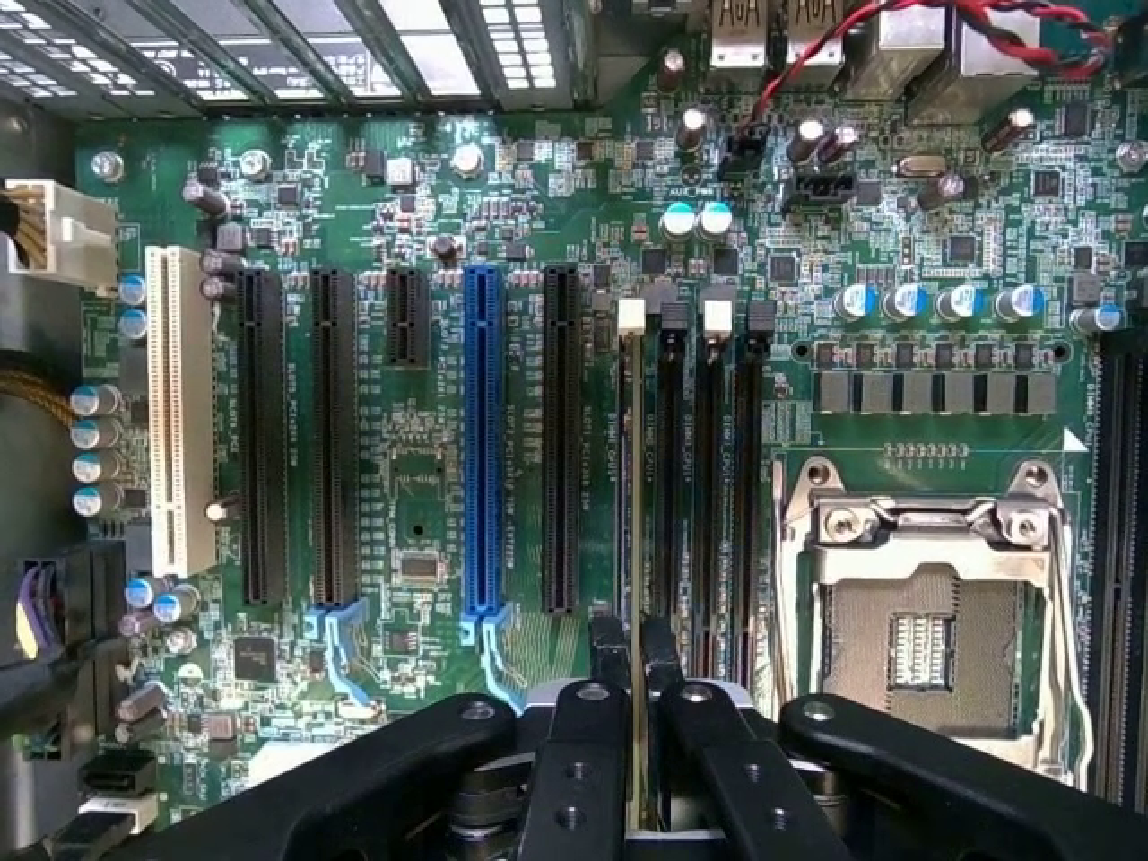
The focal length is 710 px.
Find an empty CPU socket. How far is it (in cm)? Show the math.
Pixel: (924, 619)
Endpoints: (783, 609), (1045, 613)
Apparent size = √((1045 − 783)² + (613 − 609)²) = 262 px
Real size ≈ 6.8 cm
Depth = focal length × real size / apparent size = 710 × 6.8 / 262 = 18.4 cm
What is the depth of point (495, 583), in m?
0.185
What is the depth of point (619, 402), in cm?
18.7
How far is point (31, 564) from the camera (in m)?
0.176
